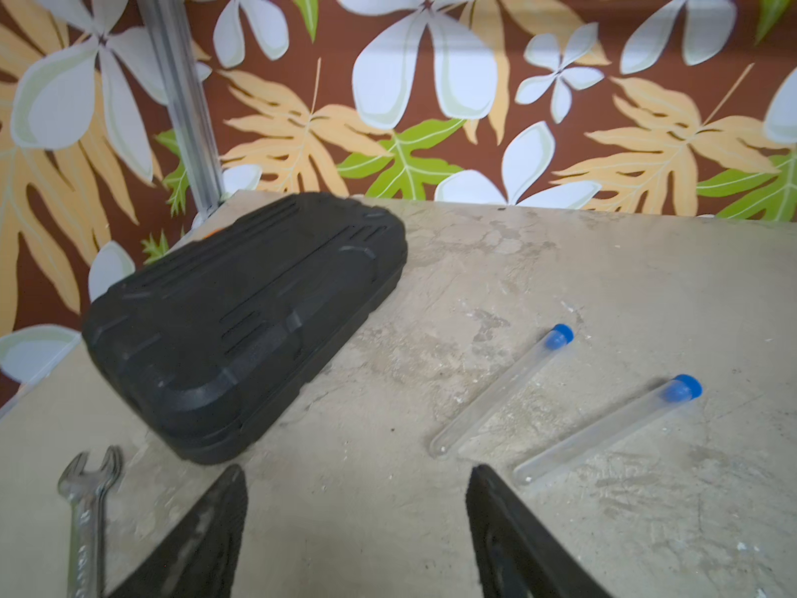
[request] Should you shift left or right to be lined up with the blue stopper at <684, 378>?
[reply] right
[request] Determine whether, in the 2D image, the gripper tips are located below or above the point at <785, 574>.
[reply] above
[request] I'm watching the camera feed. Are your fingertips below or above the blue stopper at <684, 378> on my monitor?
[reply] below
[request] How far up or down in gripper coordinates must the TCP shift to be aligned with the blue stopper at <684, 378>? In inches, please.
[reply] down by 2.7
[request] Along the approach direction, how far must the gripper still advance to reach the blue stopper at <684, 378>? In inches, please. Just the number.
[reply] 4.9
